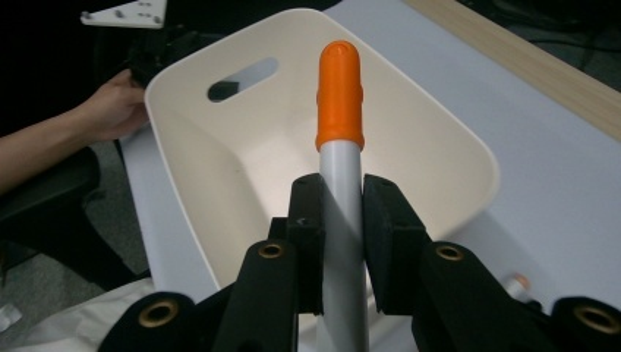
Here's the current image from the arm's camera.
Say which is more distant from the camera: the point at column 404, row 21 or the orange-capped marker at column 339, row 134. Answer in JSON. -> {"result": "point at column 404, row 21"}
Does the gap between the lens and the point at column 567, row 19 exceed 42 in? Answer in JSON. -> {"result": true}
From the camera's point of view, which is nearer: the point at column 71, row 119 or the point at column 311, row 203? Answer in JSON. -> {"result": "point at column 311, row 203"}
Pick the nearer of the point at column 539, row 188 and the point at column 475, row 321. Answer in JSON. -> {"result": "point at column 475, row 321"}
